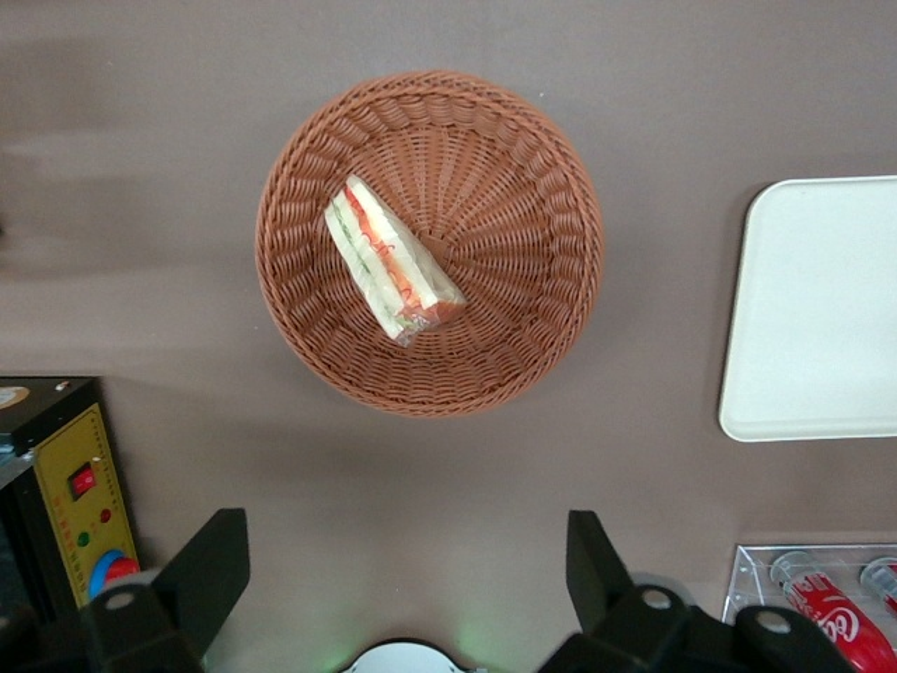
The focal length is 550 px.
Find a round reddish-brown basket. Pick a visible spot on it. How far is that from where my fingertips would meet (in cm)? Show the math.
Where the fingertips would meet: at (412, 518), depth: about 16.3 cm
Round reddish-brown basket: at (531, 323), depth: about 51.3 cm
Ahead = object depth - fingertip depth = 51.3 - 16.3 = 35.0 cm
Right of the fingertips: about 8.7 cm
Down from the fingertips: about -7.2 cm
Straight-line distance = sqrt(ahead^2 + right^2 + down^2) = sqrt(35.0^2 + 8.7^2 + (-7.2)^2) = 36.8 cm
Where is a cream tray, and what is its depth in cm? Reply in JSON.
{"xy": [826, 310], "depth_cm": 52.8}
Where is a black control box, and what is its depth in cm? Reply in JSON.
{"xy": [70, 491], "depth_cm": 51.1}
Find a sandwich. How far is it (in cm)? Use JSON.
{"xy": [390, 260], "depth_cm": 41.7}
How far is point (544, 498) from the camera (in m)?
0.61
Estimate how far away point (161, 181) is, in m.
0.49
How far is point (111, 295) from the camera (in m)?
0.53
